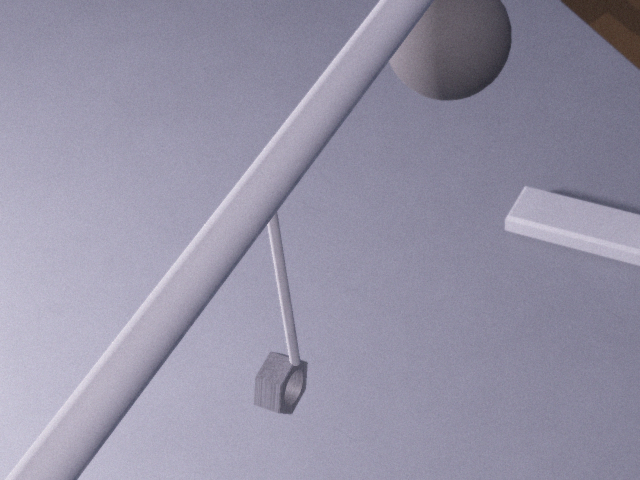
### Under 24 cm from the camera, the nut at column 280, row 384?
No

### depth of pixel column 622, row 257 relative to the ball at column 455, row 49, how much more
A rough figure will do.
Approx. 38 cm

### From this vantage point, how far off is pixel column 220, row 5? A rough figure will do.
Approx. 108 cm

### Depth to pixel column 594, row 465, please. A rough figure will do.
Approx. 76 cm

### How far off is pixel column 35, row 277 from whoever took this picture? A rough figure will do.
Approx. 90 cm

